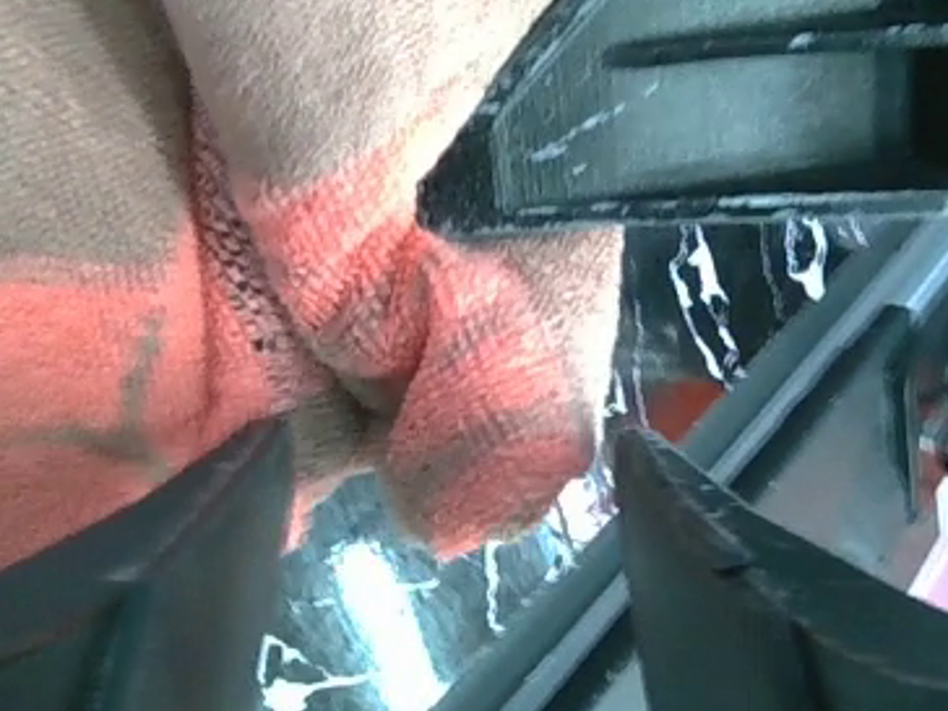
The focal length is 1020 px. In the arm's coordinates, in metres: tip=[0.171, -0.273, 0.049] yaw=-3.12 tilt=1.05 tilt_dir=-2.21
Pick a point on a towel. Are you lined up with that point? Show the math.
Towel: at (69, 27)
Where the gripper would land if lowered vertically: (449, 456)
Gap right in the picture ≈ -0.037 m
Gap up in the picture ≈ 0.061 m
Picture right, in the arm's axes = (cos(yaw), sin(yaw)) = (cos(-3.12), sin(-3.12)) = (-1.000, -0.022)
Picture up, in the arm's axes = (-sin(yaw), cos(yaw)) = (0.022, -1.000)
Move = gap right × picture right + gap up × picture up = -0.037 × (-1.000, -0.022) + 0.061 × (0.022, -1.000) = (0.038, -0.060) m
Target = tip + move = (0.171, -0.273) + (0.038, -0.060) = (0.209, -0.333) m
Distance to move = √(0.038² + (-0.060)²) = 0.071 m
Lined up (within 0.02 m)? 0.071 ≥ 0.02, so no
